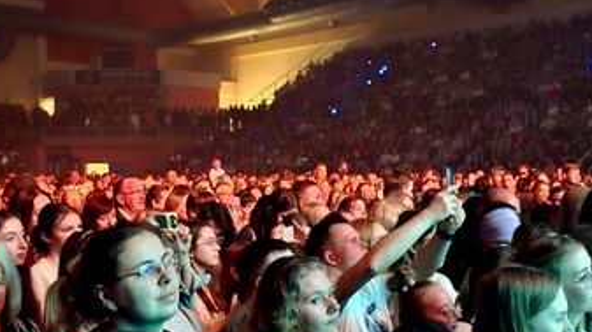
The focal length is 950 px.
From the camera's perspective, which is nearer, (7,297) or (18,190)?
(7,297)

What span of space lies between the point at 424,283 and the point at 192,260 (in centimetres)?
162

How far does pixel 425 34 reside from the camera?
30.6m

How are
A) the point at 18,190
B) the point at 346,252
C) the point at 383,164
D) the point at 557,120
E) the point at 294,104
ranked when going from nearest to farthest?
the point at 346,252 → the point at 18,190 → the point at 557,120 → the point at 383,164 → the point at 294,104

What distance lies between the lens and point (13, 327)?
135 inches

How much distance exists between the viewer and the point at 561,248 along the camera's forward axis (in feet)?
10.7

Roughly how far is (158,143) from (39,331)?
30548 mm

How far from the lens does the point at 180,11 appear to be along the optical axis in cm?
3886

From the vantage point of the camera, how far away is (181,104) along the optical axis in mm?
36102

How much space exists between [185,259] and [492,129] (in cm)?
2045

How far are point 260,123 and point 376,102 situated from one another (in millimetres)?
5221

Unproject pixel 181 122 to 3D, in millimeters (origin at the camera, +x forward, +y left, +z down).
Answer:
(34019, 4113, -1575)

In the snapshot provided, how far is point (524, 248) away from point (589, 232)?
45 cm

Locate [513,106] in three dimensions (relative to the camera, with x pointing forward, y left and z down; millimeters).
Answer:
(23980, -5413, -1478)

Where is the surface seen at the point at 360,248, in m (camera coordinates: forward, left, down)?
(4.14, -0.28, 0.36)

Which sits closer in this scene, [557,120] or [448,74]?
[557,120]

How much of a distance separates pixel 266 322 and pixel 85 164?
31.2 m

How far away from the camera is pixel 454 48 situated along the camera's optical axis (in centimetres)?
2834

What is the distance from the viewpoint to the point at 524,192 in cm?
1010

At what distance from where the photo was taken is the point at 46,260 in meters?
4.62

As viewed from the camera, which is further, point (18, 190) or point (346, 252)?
point (18, 190)

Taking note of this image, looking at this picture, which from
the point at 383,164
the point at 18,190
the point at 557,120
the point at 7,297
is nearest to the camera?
the point at 7,297

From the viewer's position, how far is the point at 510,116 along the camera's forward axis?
23792 mm
